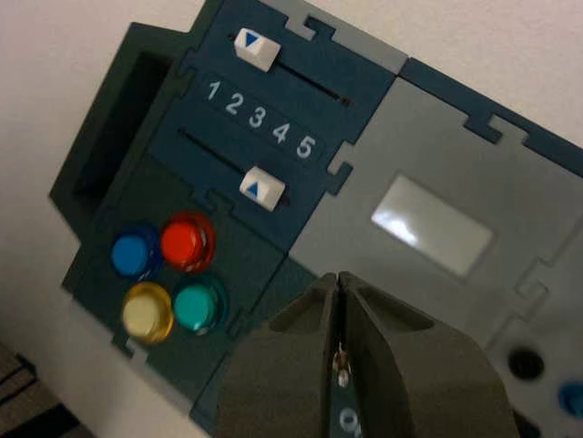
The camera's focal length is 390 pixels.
The scene depth at the spot at pixel (569,76) is 22.0 centimetres.
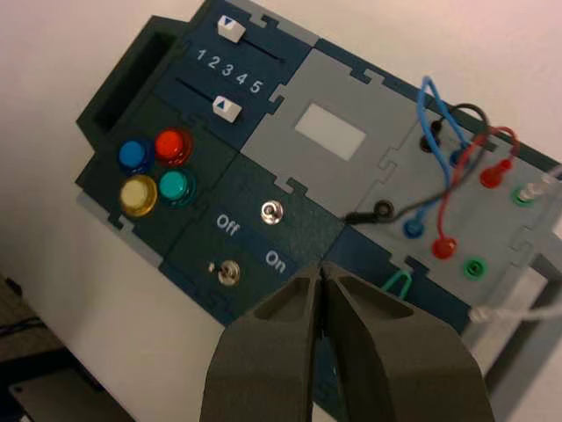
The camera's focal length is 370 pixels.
The scene depth at the white rectangle at (329,132) is 27.1 centimetres.
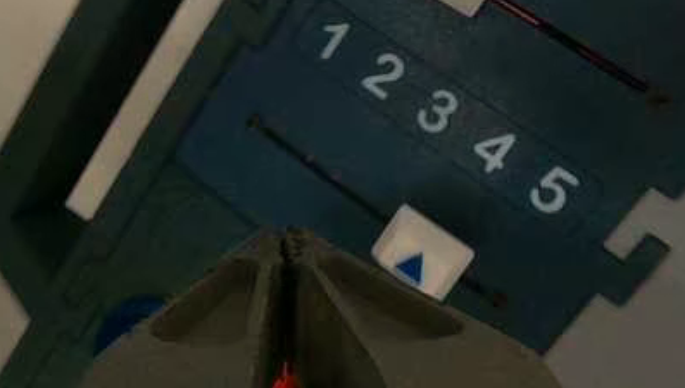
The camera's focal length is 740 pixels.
The scene depth at the bottom slider at (423,249) is 16.6 centimetres.
